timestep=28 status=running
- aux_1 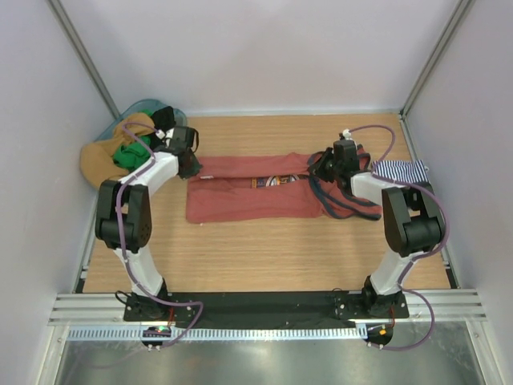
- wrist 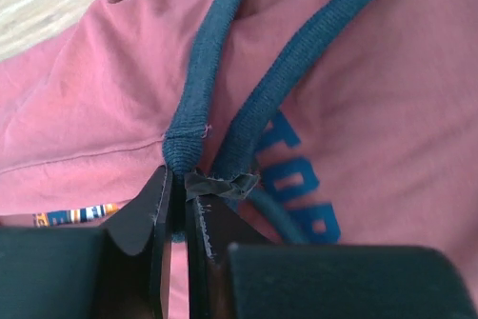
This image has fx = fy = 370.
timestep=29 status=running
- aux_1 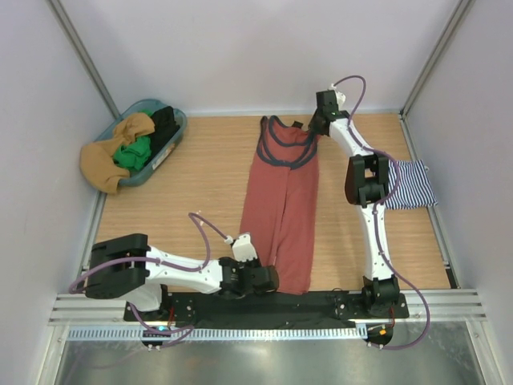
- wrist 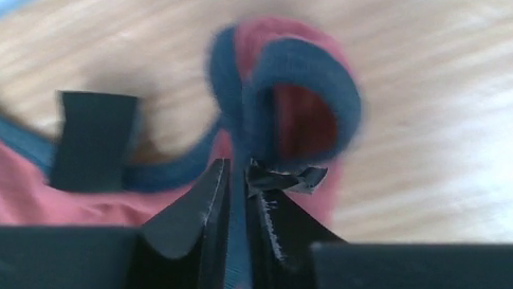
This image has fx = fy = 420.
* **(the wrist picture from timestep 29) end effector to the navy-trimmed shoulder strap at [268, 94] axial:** 2.0cm
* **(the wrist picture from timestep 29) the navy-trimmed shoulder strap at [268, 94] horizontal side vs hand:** right
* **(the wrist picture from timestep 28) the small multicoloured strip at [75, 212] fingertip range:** 13.2cm
